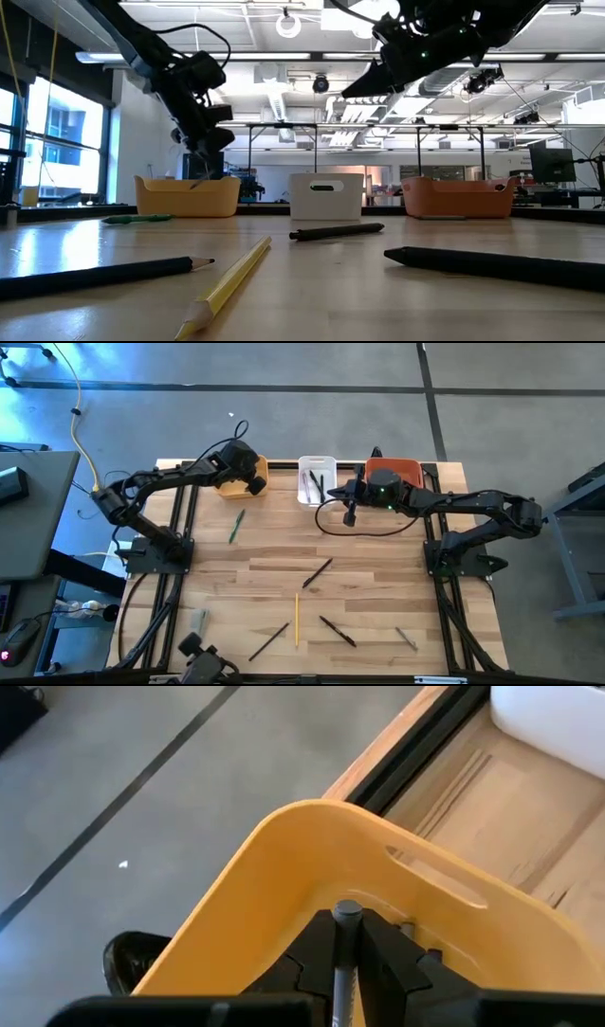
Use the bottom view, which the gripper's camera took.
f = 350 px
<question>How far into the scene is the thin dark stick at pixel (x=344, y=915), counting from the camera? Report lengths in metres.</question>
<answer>0.097 metres from the camera.</answer>
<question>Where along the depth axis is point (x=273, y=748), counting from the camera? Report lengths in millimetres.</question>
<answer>Its depth is about 1349 millimetres.</answer>
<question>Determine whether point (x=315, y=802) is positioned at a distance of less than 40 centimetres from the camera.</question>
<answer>Yes.</answer>
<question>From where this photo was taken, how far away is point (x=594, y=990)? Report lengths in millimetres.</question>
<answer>About 120 millimetres from the camera.</answer>
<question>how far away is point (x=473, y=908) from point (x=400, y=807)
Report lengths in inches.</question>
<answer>Best guess: 3.7 inches.</answer>
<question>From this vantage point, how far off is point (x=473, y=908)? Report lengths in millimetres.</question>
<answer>Maybe 153 millimetres.</answer>
